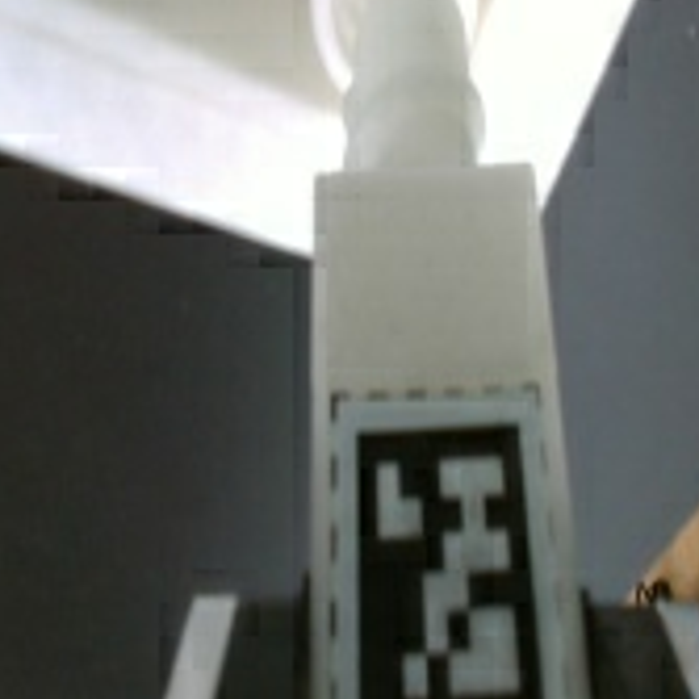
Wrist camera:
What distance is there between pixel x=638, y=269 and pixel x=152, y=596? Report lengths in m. The distance is about 0.218 metres.
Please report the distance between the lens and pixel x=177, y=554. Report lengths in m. The depth is 0.288 metres.
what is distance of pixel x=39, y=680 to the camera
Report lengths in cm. The depth is 34.3 centimetres.
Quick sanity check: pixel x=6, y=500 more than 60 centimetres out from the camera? no
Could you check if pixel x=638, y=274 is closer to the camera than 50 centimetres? yes
